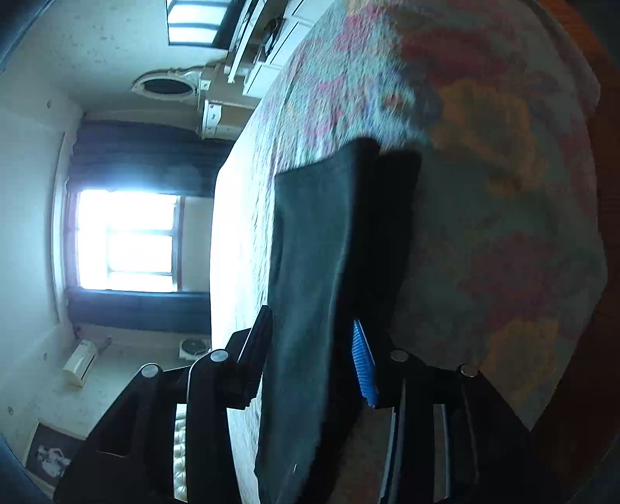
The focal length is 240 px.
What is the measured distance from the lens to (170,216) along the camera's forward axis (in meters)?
2.941

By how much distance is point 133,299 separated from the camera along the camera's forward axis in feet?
8.423

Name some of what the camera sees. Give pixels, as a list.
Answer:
- pants (310, 271)

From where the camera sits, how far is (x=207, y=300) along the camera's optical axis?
3052 millimetres

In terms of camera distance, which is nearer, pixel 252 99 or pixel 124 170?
pixel 252 99

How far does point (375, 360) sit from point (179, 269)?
136.36 inches

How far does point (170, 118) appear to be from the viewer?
2.441 metres

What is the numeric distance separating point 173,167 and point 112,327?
8.046 feet

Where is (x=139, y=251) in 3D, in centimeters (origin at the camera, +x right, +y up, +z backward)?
(-247.1, -2.1, -279.8)

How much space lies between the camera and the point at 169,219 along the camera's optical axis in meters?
2.939

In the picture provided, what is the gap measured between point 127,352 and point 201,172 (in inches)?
109.01

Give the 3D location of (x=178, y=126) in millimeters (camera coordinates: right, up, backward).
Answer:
(-1774, 1659, -2525)

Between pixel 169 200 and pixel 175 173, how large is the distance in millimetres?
469

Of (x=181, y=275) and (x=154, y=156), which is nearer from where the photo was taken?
(x=154, y=156)

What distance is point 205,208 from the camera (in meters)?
3.007

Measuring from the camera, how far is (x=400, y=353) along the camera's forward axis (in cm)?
7.5

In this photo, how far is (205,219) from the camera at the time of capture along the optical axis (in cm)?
303.2

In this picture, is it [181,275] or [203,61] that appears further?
[181,275]
